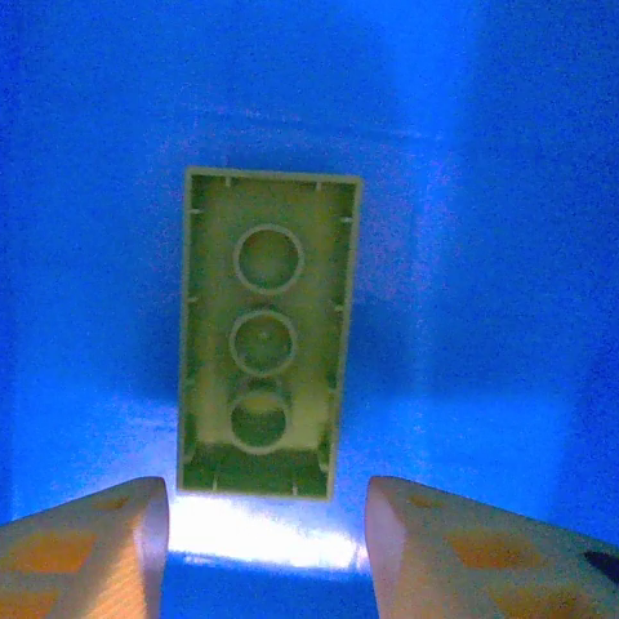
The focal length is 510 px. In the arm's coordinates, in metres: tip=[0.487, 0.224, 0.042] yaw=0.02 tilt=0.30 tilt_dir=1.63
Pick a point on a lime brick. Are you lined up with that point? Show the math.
Lime brick: pixel (262, 335)
Where the gripper would land: (266, 477)
Error right in the picture ≈ 0.000 m
Error up in the picture ≈ 0.029 m
Picture right, in the arm's axes = (cos(yaw), sin(yaw)) = (cos(0.02), sin(0.02)) = (1.000, 0.020)
Picture up, in the arm's axes = (-sin(yaw), cos(yaw)) = (-0.020, 1.000)
Move = error right × picture right + error up × picture up = 0.000 × (1.000, 0.020) + 0.029 × (-0.020, 1.000) = (-0.001, 0.029) m
New position = tip + move = (0.487, 0.224) + (-0.001, 0.029) = (0.486, 0.253) m
Length of the move = √((-0.001)² + 0.029²) = 0.029 m
Lined up (within 0.02 m)? 0.029 ≥ 0.02, so no
